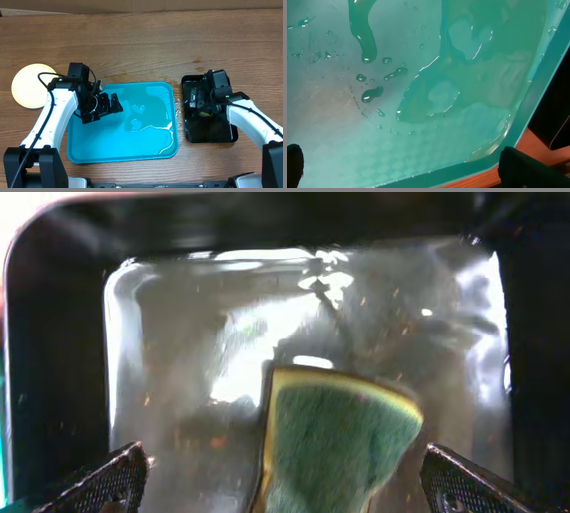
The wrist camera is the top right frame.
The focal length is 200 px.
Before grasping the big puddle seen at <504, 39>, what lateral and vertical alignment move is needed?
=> Right: 4.1 inches, then up: 0.9 inches
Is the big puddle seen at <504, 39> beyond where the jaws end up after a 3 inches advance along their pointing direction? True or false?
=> True
